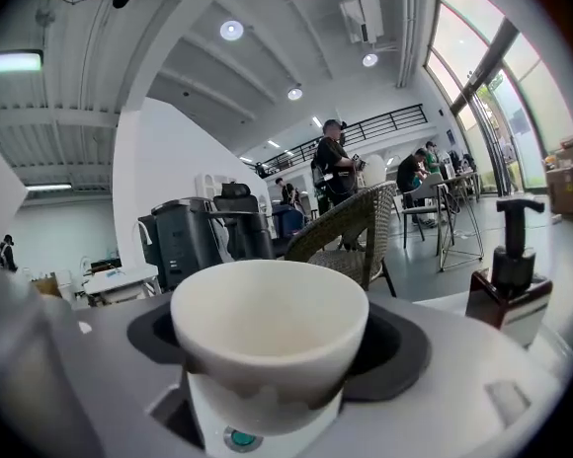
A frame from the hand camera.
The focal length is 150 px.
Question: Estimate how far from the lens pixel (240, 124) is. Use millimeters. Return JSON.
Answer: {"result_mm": 5951}

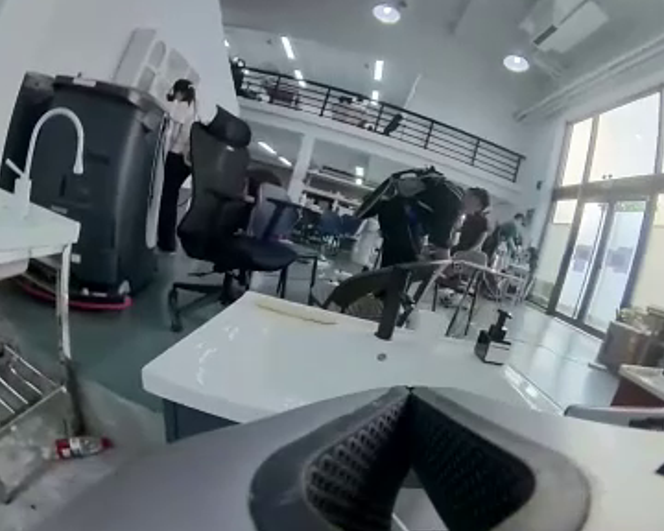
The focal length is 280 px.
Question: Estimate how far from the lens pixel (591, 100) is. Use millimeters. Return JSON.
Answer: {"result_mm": 3412}

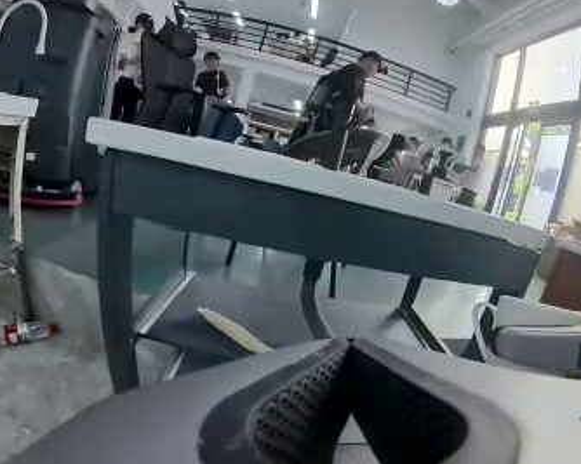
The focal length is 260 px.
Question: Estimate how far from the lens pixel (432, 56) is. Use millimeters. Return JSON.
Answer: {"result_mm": 5041}

